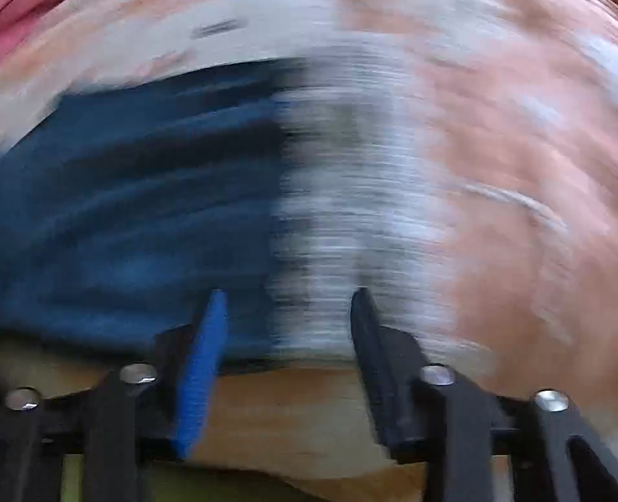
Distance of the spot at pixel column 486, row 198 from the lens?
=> 18.5 centimetres
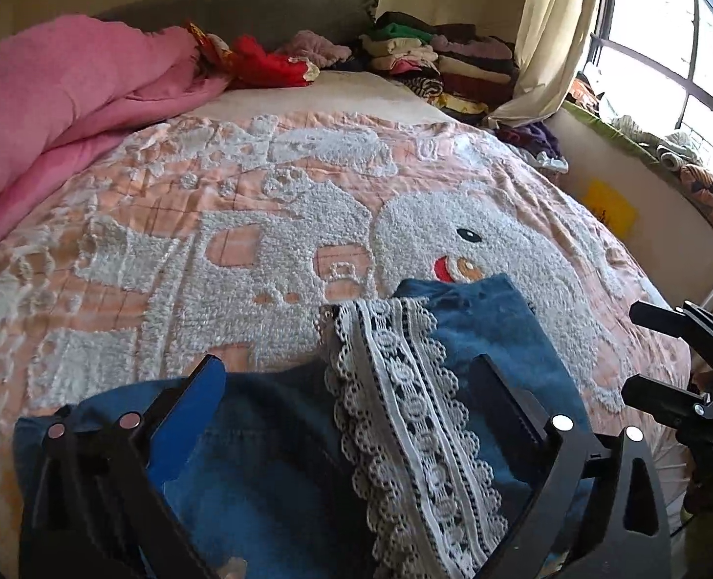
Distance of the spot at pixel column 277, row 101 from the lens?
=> 65.9 centimetres
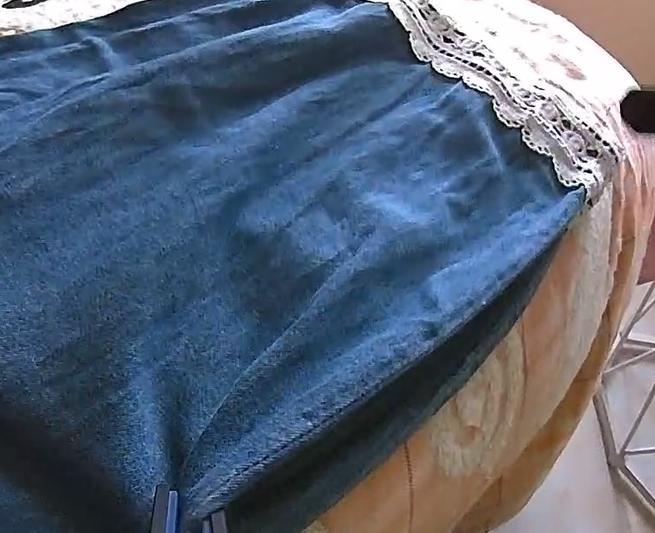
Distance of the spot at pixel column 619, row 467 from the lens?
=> 67.6 centimetres
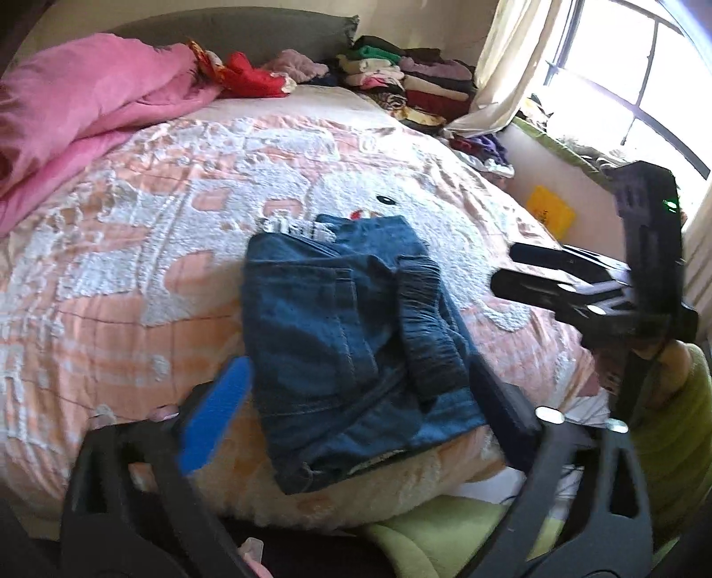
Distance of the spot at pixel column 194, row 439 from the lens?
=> 6.1 centimetres
